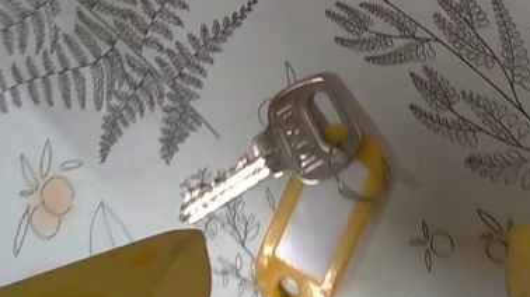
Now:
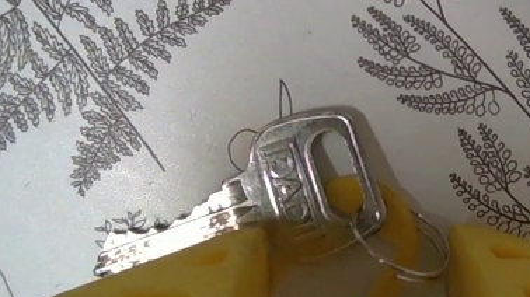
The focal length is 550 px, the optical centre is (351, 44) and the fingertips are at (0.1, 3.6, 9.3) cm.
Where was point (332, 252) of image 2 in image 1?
[332, 176]
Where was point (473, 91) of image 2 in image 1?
[415, 45]
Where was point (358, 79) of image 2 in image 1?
[336, 51]
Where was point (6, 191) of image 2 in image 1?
[120, 169]
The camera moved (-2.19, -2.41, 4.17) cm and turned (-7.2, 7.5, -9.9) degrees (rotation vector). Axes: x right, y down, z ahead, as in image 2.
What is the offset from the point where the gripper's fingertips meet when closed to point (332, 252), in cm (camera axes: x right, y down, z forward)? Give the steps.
Same point in image 1: (332, 176)
Lens distortion: small
Without the rotation = (332, 176) rotated by (7.2, -7.5, 9.9) degrees = (244, 95)
Shift in y = 95 − 252 = -157 px
Pixels from centre = 95 − 44 = 51 px
Depth = (focal length × move down − pixels from centre × move ahead) ÷ shift = (550 × (-2.41) − 51 × 4.17) ÷ (-157) = (-1325.5 − 212.67) ÷ (-157) = -1538.17 ÷ (-157) = 9.8 cm
Right of the camera = (x − centre x) × depth ÷ focal length = (332 − 351) × 9.8 ÷ 550 = -0.3 cm
Down from the camera = (y − centre y) × depth ÷ focal length = (252 − 44) × 9.8 ÷ 550 = 3.7 cm
Offset = (right, down, depth) − fingertips = (-0.3, 3.7, 9.8) − (0.1, 3.6, 9.3) = (-0.4, 0.1, 0.5) cm
Between the fingers? yes
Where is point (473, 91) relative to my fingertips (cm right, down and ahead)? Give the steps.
Same point in image 1: (415, 45)
Lens distortion: small
Without the rotation = (415, 45) rotated by (7.2, -7.5, 9.9) degrees = (348, -19)
Shift in x = 348 − 473 = -125 px
Pixels from centre = 348 − 351 = -3 px
Depth = (focal length × move right − pixels from centre × move ahead) ÷ shift = (550 × (-2.19) − (-3) × 4.17) ÷ (-125) = (-1204.5 − (-12.51)) ÷ (-125) = -1191.99 ÷ (-125) = 9.5 cm
Right of the camera = (x − centre x) × depth ÷ focal length = (473 − 351) × 9.5 ÷ 550 = 2.1 cm
Down from the camera = (y − centre y) × depth ÷ focal length = (91 − 44) × 9.5 ÷ 550 = 0.8 cm
Offset = (right, down, depth) − fingertips = (2.1, 0.8, 9.5) − (0.1, 3.6, 9.3) = (2.0, -2.8, 0.2) cm
Between the fingers? no
